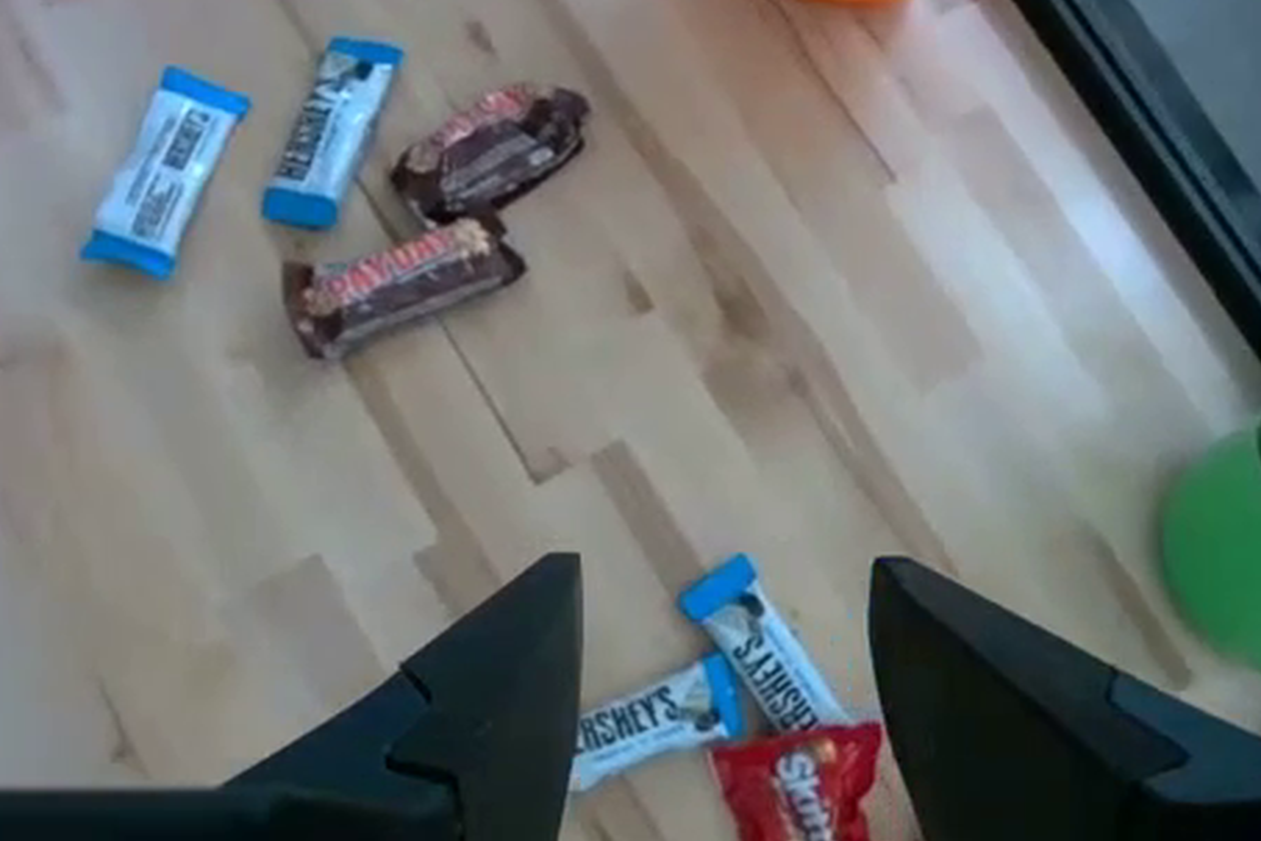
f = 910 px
If x runs from the photo's left edge rightward, is the red pack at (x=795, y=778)'s x minus the dark brown candy bar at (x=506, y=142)'s x negative?
Answer:
no
Which side of the dark brown candy bar, left or right from the camera's view, can a gripper come in from sideways with no risk of bumping the red pack?
Answer:
left
